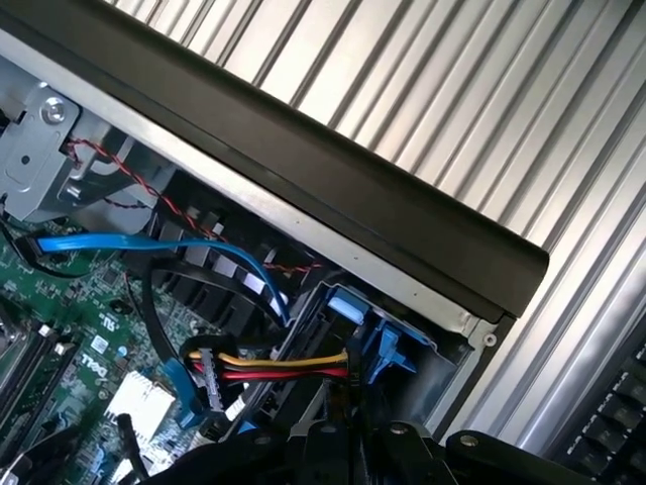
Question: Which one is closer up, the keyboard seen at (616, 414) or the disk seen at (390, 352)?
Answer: The disk

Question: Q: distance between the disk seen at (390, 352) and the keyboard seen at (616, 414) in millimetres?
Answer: ~209 millimeters

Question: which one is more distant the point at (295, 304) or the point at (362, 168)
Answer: The point at (295, 304)

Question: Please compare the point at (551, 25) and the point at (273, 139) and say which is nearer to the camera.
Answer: The point at (273, 139)

